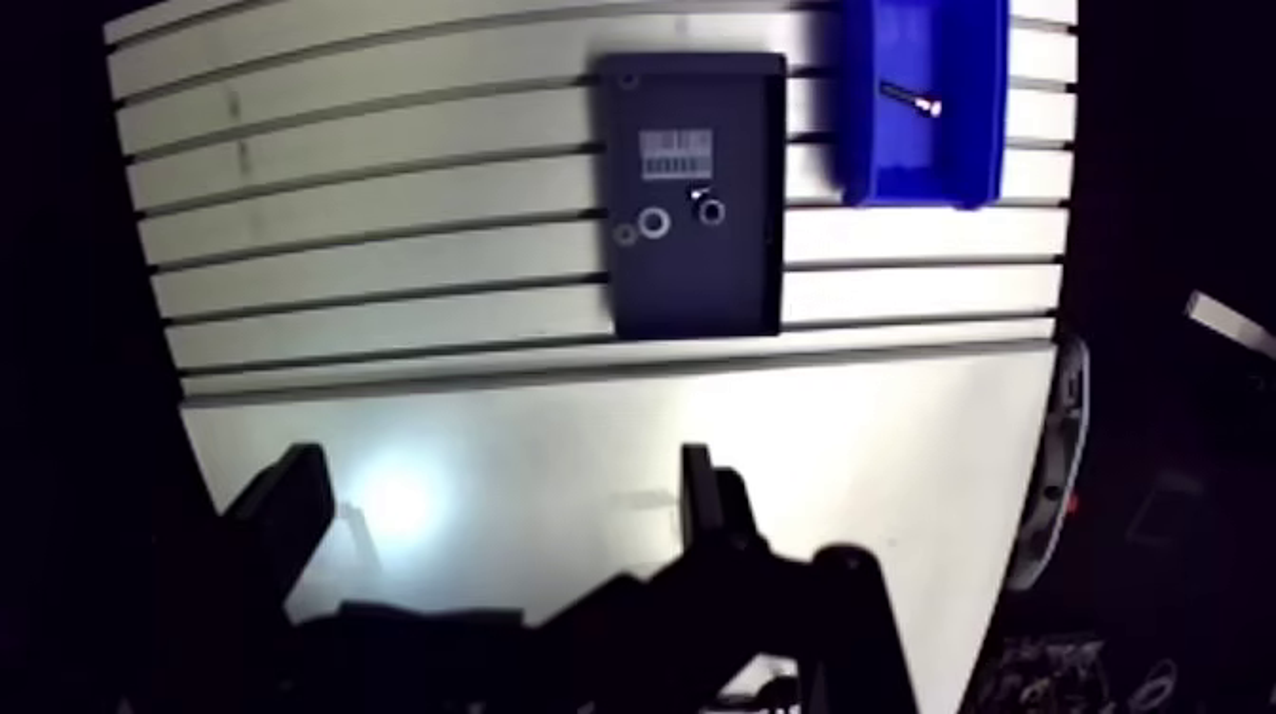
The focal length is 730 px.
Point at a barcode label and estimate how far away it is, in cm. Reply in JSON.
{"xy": [675, 149], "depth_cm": 50.3}
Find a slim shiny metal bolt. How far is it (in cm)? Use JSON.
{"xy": [927, 105], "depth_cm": 48.3}
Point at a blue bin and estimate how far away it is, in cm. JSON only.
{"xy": [919, 160], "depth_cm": 51.0}
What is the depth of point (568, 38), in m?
0.472
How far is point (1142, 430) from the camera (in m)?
1.784
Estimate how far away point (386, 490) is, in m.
0.614
